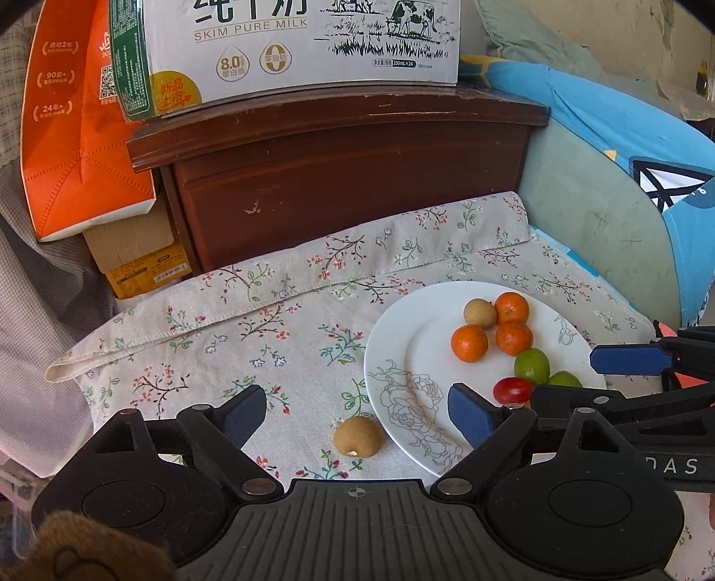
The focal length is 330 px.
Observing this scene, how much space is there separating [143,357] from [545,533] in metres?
0.314

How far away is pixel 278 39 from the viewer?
0.756 ft

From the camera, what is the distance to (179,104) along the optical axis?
0.755 feet

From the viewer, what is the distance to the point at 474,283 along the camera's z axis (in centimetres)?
31.2

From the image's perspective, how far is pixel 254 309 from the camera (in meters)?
0.301

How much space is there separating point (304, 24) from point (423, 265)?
289 millimetres

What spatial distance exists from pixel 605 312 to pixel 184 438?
0.412m

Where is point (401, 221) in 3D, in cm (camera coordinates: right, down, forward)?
(4.7, -9.5, 34.8)

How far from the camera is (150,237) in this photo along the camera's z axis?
1.206 ft

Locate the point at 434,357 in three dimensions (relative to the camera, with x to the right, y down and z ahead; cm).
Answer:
(6.1, 3.8, 26.0)

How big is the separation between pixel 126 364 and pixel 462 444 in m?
0.289

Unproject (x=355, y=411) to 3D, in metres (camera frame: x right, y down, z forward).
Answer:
(-0.002, 0.073, 0.230)

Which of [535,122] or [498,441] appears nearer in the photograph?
[498,441]

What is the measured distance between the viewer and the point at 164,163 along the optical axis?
0.705 ft

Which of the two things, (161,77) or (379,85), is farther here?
(379,85)

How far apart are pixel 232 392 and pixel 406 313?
0.516 ft

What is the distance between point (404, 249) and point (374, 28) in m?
0.250

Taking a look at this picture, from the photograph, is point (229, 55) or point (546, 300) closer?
point (229, 55)

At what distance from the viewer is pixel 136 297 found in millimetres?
412

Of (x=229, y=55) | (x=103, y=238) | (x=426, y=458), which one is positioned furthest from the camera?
(x=103, y=238)

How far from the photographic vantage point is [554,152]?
37.0cm

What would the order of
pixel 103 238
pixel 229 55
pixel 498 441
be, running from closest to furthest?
pixel 498 441
pixel 229 55
pixel 103 238

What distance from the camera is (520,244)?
15.86 inches
